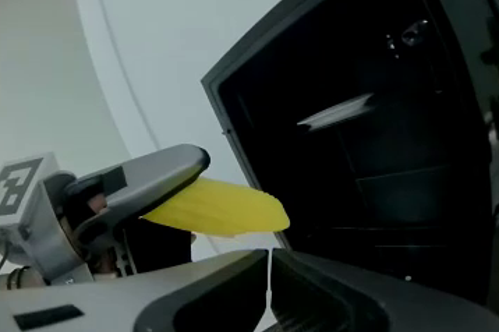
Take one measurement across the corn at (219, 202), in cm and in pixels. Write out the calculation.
Actual size ≈ 4.2 cm
Endpoints: (214, 236), (223, 181)
Apparent size = sqrt((223 - 214)^2 + (236 - 181)^2) = 56 px
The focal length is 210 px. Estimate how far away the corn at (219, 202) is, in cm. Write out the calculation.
Distance from the camera = focal length * actual size / apparent size = 210 * 4.2 / 56 = 15.8 cm
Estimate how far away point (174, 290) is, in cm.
6.0
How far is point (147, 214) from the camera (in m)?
0.128
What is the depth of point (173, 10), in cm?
69.1
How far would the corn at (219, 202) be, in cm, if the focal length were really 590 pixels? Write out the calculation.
Distance from the camera = focal length * actual size / apparent size = 590 * 4.2 / 56 = 44.2 cm
